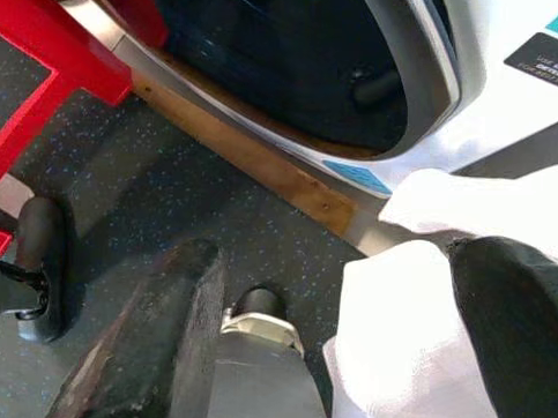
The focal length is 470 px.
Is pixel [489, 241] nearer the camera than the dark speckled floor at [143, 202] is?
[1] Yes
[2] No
1
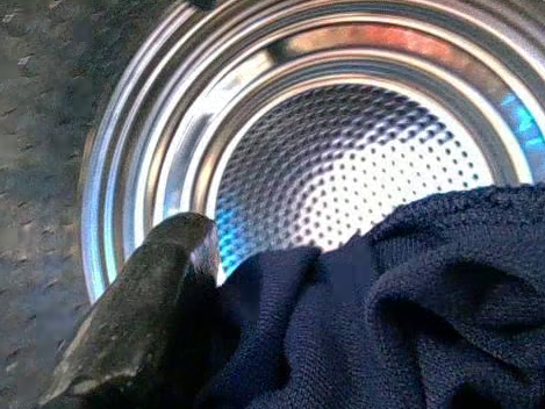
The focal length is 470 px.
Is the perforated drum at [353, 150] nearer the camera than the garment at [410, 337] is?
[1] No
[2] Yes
1
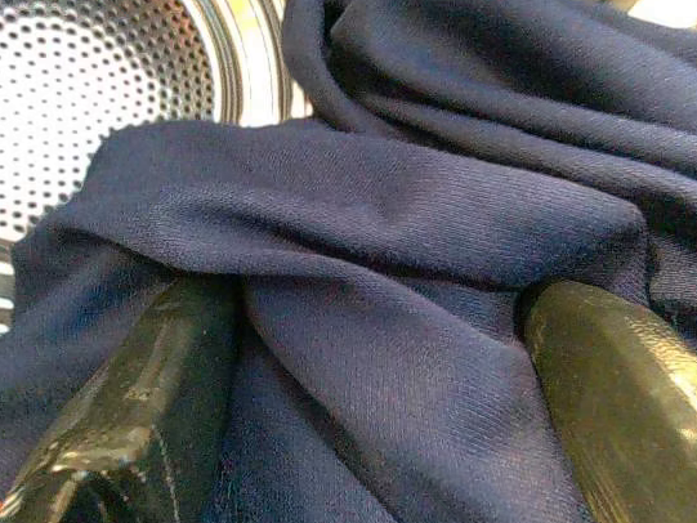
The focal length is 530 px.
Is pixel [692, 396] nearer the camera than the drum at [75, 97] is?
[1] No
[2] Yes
2
